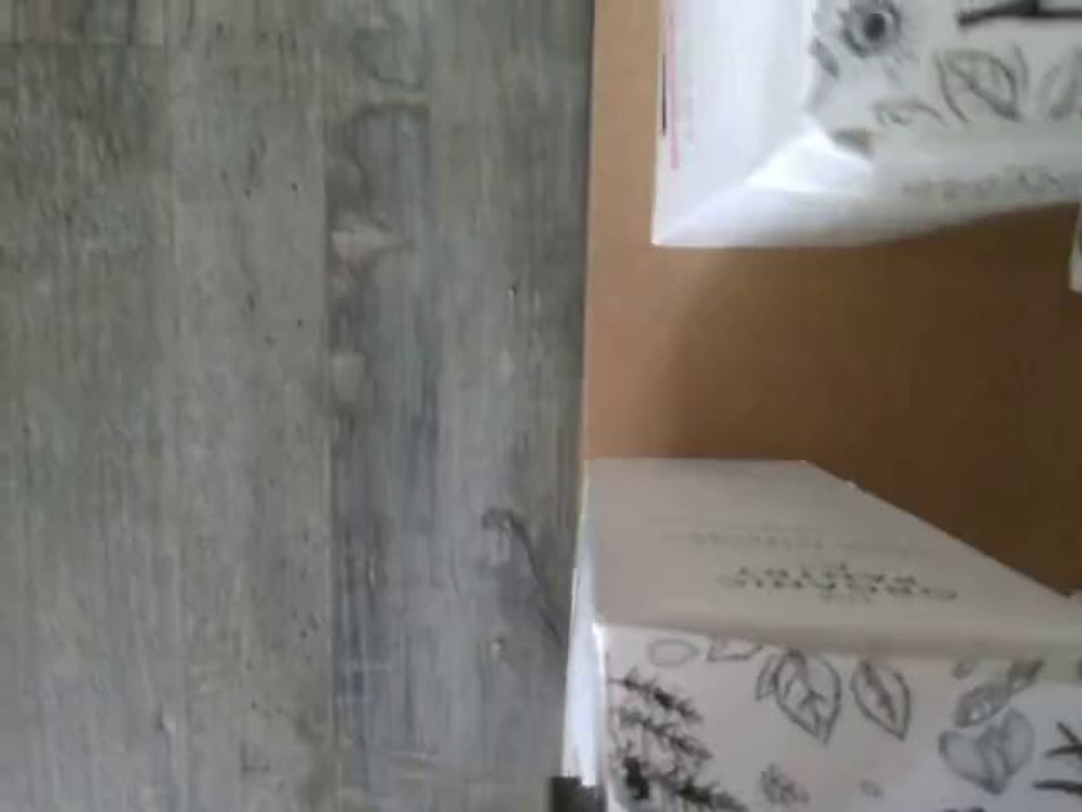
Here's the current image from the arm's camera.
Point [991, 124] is 258 mm above the floor.
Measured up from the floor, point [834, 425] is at 74 mm.
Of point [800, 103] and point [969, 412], point [800, 103] is higher.
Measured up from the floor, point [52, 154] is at 0 mm.
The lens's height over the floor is 382 mm.
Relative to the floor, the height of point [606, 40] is 68 mm.
